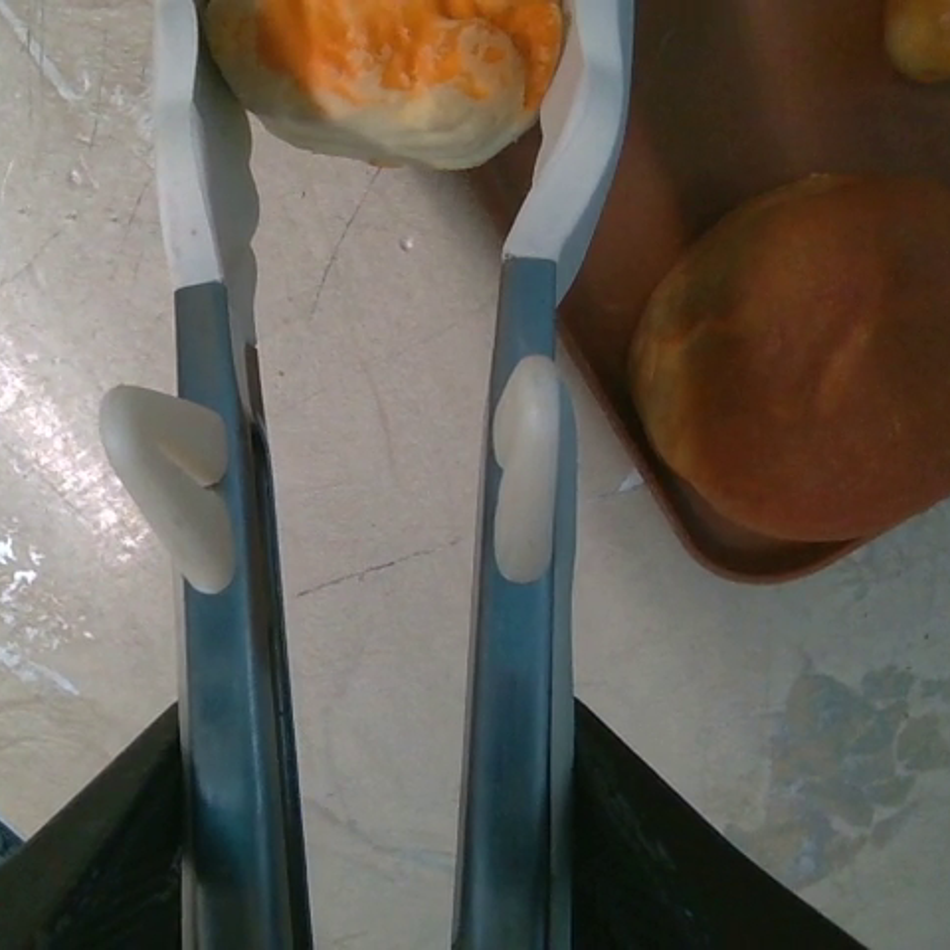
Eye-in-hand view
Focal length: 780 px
### If the camera may only move in a straight line, which of the round bun at (430, 84) or the rough reddish pastry at (812, 355) is the shorter trip to bump?
The round bun

### For an observer opposite the camera and looking at it, does the rough reddish pastry at (812, 355) appear to the right of the round bun at (430, 84)?
No

### If the rough reddish pastry at (812, 355) is towed to the right on screen, is it being pulled toward the round bun at (430, 84)?
No

